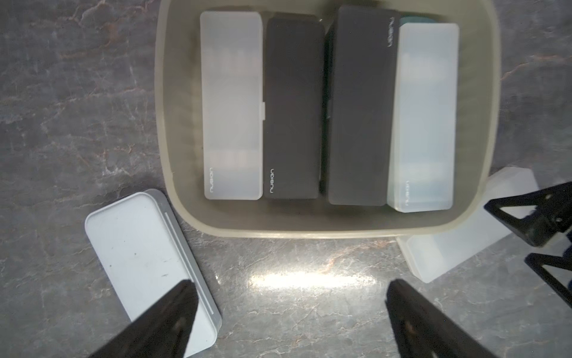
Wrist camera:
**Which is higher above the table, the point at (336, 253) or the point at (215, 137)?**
It's the point at (215, 137).

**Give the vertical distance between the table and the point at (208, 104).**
It's 3.0 cm up.

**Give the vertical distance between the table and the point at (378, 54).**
Its height is 5.8 cm.

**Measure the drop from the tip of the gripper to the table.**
The tips are 18.3 cm up.

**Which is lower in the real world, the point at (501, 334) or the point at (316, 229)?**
It's the point at (501, 334).

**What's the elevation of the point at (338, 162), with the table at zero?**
Its height is 5.6 cm.

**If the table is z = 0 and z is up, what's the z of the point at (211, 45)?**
It's 3.0 cm up.

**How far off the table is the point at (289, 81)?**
It's 3.2 cm up.

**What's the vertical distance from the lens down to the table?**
It's 27.4 cm up.

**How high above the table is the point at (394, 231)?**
It's 6.6 cm up.

